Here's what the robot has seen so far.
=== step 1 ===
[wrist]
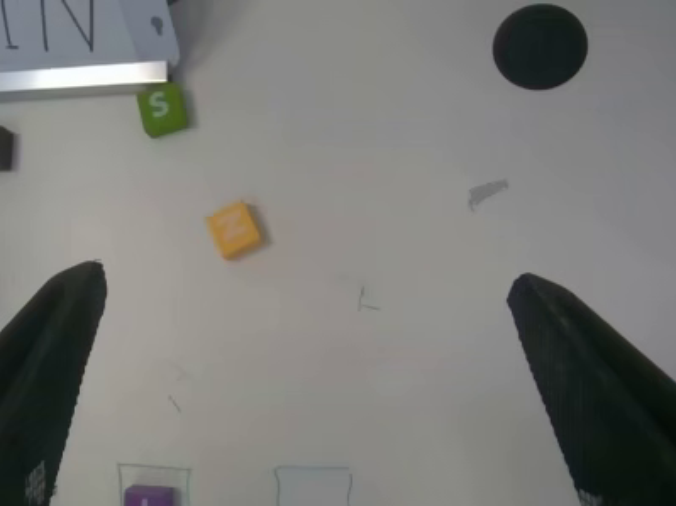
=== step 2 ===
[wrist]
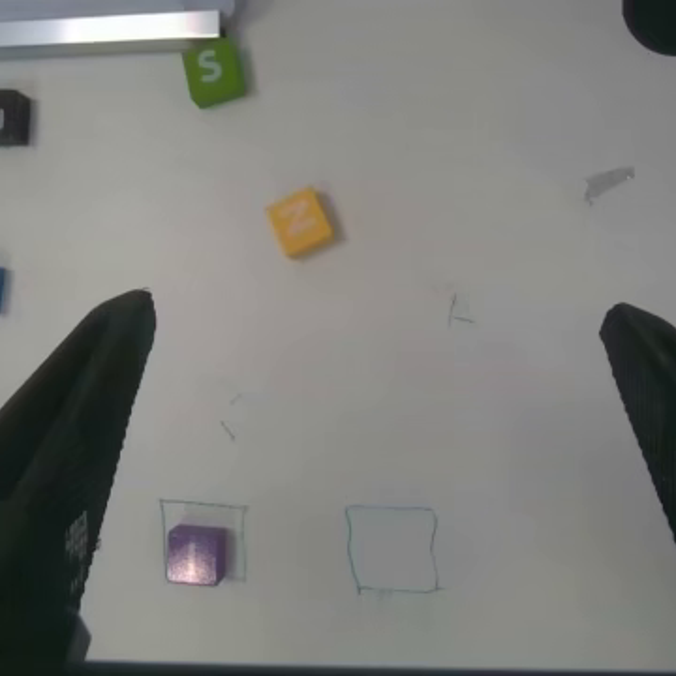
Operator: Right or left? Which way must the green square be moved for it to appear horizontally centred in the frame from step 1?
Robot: Right
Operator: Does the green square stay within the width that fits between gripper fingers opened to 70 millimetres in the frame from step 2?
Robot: Yes
